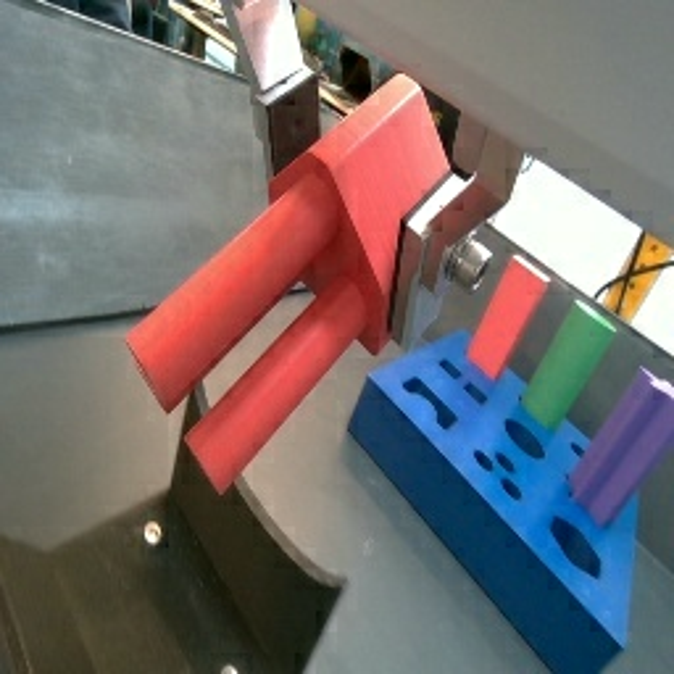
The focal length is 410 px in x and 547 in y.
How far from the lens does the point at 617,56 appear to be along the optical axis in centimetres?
5.5

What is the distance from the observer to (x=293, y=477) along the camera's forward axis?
32.2 centimetres

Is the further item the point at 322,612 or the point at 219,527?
the point at 219,527

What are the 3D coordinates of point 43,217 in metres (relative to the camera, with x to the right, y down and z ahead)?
(-0.229, -0.072, 0.326)

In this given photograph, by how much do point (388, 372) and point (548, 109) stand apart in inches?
12.88

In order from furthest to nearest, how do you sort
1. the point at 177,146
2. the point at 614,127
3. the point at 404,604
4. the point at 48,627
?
the point at 177,146 > the point at 404,604 > the point at 48,627 > the point at 614,127

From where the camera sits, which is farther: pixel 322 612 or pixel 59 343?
pixel 59 343

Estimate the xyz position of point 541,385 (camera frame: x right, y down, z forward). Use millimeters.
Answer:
(228, 39, 439)

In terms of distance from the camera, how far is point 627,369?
0.472 metres

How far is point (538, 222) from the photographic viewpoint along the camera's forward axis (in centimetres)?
118.4

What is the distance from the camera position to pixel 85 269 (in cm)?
34.4

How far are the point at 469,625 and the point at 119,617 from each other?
0.758 feet

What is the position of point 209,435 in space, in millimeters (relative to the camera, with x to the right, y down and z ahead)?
(-31, 19, 106)

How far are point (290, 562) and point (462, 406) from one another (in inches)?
9.76

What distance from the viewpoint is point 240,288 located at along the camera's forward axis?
103 millimetres

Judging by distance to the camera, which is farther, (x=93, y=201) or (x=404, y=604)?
(x=93, y=201)

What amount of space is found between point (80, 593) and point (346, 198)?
20.2cm

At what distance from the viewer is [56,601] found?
193 mm

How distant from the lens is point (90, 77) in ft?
1.217

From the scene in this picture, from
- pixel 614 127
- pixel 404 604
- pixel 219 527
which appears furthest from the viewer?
pixel 404 604

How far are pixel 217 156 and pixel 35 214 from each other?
19.7 centimetres

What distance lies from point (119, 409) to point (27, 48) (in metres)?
0.241

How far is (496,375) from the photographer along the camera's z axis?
18.45 inches
